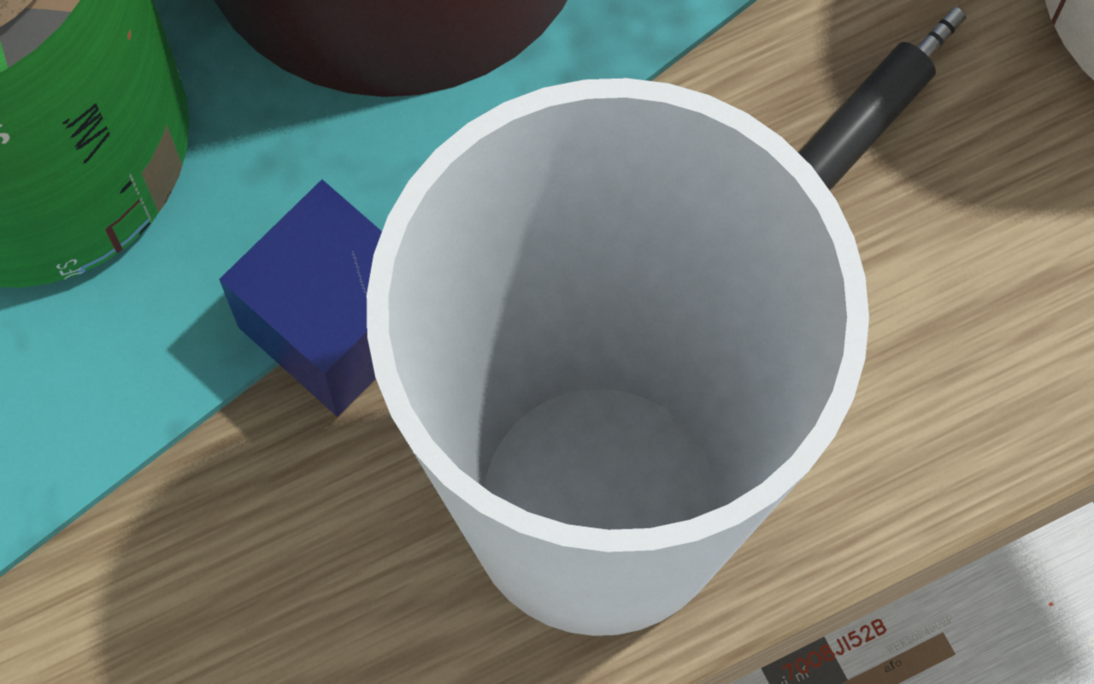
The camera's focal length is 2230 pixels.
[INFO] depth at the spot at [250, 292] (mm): 395
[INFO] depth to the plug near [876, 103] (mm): 428
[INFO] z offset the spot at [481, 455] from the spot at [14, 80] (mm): 57
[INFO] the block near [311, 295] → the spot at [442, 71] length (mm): 59
